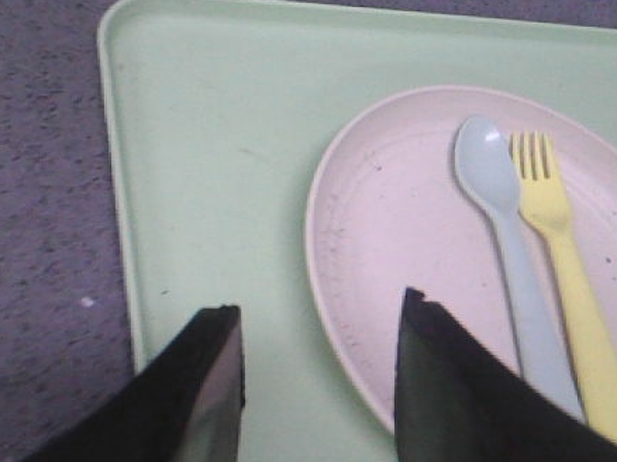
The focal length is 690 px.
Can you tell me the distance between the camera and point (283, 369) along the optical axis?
0.26 metres

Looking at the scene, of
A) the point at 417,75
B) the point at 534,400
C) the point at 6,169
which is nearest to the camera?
the point at 534,400

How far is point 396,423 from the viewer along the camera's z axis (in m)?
0.12

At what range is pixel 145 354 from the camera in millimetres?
241

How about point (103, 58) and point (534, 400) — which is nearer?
point (534, 400)

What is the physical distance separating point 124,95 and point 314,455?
16.7 cm

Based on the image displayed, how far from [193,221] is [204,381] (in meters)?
0.19

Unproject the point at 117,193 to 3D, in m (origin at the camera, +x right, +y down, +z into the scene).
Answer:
(-0.071, -0.014, 0.260)

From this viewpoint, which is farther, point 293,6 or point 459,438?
point 293,6

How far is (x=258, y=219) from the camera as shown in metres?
0.29

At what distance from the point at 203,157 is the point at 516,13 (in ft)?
0.79

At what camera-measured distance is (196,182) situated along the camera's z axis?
0.950 ft

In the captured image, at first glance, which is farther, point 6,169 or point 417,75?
point 417,75

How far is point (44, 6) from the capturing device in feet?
1.02

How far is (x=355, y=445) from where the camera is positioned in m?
0.26

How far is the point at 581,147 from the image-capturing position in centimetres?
34.7

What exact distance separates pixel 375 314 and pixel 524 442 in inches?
8.28

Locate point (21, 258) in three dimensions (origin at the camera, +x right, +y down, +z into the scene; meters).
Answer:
(-0.104, 0.010, 0.254)

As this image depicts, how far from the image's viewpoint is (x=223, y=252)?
278 mm

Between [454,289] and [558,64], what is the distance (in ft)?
0.61

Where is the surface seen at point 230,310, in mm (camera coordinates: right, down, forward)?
(-13, 13, 117)

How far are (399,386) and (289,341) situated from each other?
0.503 feet

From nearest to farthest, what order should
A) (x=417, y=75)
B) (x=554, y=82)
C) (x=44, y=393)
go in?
(x=44, y=393) → (x=417, y=75) → (x=554, y=82)
